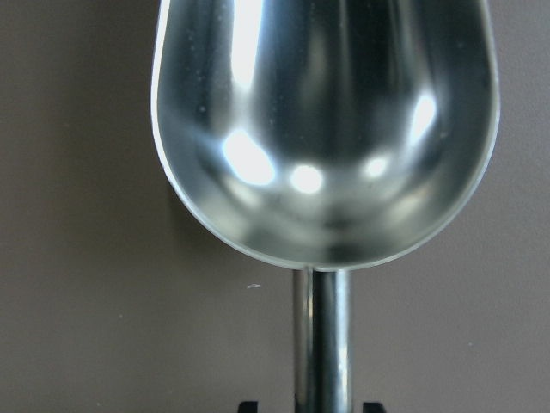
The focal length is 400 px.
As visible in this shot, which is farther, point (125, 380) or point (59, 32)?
point (125, 380)

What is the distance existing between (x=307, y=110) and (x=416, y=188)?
0.042m

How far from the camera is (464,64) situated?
4.84 inches

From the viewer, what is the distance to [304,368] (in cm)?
10.4

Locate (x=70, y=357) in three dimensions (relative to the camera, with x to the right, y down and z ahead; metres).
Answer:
(-0.091, 0.067, 0.176)

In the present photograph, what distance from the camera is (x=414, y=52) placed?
0.406ft

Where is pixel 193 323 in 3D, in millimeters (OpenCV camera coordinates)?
(-36, 51, 172)

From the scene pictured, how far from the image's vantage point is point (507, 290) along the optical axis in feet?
0.549

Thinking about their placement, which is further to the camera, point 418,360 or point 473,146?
point 418,360

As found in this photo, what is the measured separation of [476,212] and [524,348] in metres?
0.067

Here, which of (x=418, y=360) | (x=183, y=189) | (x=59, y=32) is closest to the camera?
(x=183, y=189)

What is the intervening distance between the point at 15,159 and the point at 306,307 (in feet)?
0.433

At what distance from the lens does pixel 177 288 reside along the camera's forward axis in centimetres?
16.9

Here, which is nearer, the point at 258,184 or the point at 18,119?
the point at 258,184

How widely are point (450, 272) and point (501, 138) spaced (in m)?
0.057

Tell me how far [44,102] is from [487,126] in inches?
6.26

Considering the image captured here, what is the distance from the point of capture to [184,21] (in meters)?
0.115

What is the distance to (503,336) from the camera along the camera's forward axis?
17.2cm

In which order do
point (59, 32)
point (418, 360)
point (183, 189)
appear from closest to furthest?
point (183, 189)
point (59, 32)
point (418, 360)

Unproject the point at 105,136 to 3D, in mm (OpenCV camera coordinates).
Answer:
(-67, -27, 156)

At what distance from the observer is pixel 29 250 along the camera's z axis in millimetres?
166

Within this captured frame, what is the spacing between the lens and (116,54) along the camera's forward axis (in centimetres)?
15.0

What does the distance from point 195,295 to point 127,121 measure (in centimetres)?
7.6
